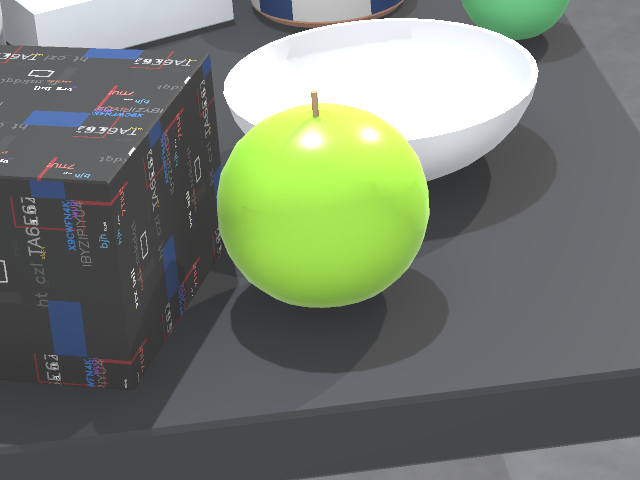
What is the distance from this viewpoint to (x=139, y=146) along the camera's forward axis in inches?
31.39

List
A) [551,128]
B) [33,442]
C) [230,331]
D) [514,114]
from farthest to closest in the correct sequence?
[551,128], [514,114], [230,331], [33,442]

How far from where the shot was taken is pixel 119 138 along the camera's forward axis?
801mm

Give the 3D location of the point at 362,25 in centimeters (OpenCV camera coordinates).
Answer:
(2.0, -10.1, 101.7)

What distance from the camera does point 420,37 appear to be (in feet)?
3.33

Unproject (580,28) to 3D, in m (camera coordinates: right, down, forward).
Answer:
(0.424, -0.344, 3.511)

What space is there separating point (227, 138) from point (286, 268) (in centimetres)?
19.8

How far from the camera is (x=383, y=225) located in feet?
2.67

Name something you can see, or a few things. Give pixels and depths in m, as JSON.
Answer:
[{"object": "bowl", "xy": [397, 82], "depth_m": 1.014}]

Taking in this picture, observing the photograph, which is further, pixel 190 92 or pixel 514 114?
pixel 514 114

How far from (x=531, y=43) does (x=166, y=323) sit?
32.2 centimetres

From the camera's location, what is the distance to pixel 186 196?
85.3cm

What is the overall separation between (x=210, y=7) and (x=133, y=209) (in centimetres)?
35.2

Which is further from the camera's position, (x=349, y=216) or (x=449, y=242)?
(x=449, y=242)

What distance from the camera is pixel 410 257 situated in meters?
0.84

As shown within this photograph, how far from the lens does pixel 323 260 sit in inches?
32.03

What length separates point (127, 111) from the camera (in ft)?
2.70

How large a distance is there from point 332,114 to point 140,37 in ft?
1.00
